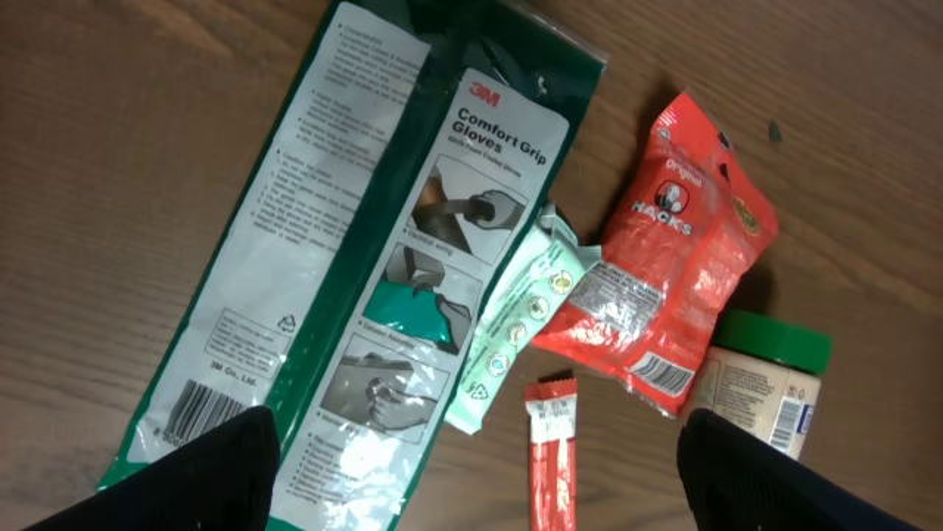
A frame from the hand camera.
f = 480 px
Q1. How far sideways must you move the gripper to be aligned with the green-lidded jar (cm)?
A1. 15.8 cm right or so.

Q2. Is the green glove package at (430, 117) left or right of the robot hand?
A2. I'm going with left.

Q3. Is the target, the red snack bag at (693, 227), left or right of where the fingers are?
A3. Right for the red snack bag at (693, 227).

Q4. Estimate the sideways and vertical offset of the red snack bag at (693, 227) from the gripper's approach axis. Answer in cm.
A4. Shift 12.0 cm right and 2.4 cm down.

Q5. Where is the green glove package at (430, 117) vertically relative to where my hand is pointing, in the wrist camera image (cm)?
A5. A correction of 3.5 cm up.

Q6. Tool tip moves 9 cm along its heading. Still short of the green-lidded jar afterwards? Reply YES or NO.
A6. YES

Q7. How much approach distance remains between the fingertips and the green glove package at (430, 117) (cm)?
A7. 16.9 cm ahead.

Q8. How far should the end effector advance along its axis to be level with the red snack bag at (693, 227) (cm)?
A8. The red snack bag at (693, 227): 17.4 cm.

